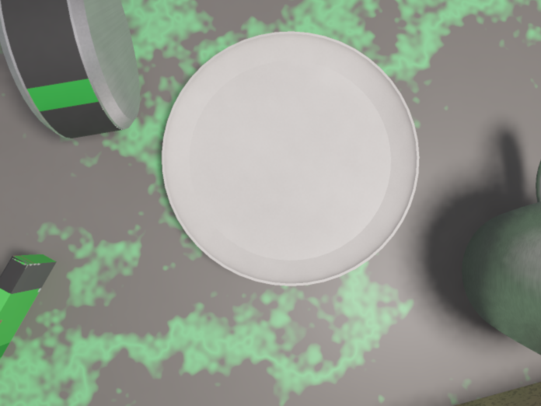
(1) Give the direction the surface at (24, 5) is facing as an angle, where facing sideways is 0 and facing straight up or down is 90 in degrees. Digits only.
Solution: 89
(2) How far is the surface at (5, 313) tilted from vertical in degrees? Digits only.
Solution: 0
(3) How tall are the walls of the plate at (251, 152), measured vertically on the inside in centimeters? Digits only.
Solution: 0.9
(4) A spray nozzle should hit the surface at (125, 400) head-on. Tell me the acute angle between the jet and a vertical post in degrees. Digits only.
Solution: 0
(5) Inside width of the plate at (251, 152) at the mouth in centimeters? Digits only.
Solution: 13.3
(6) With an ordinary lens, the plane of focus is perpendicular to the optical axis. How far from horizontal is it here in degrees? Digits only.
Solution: 5
